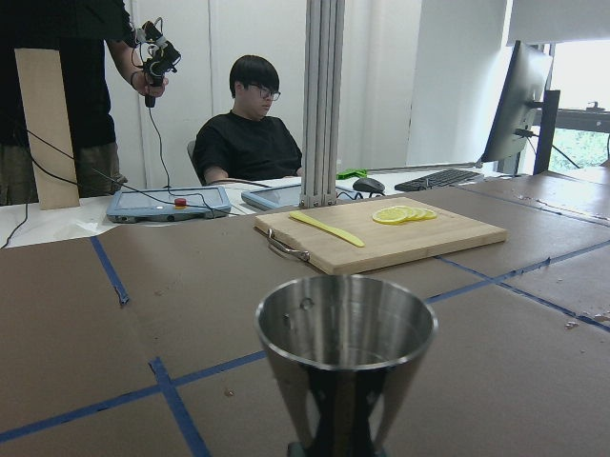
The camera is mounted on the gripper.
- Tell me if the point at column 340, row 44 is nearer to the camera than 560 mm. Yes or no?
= no
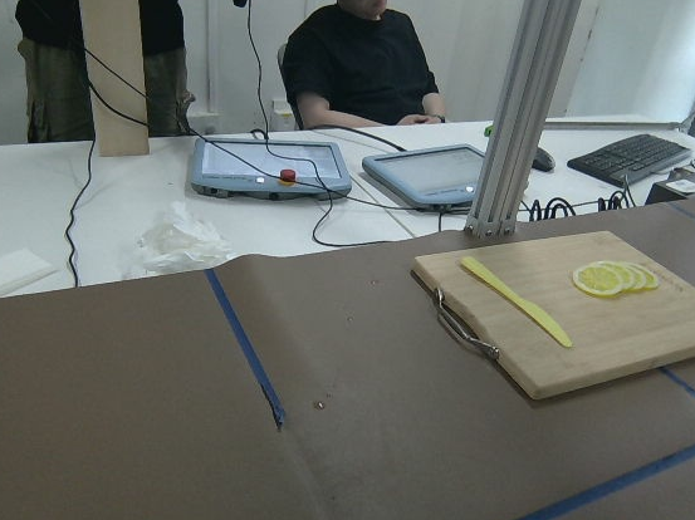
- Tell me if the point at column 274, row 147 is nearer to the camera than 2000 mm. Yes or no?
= yes
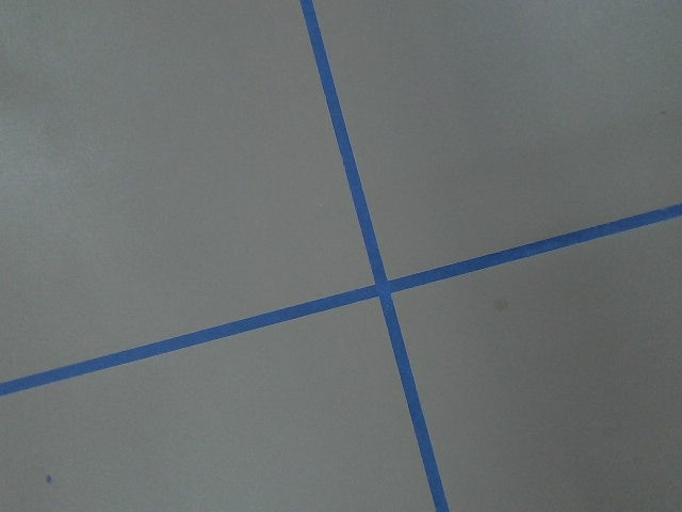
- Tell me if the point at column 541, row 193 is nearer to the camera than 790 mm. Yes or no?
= yes
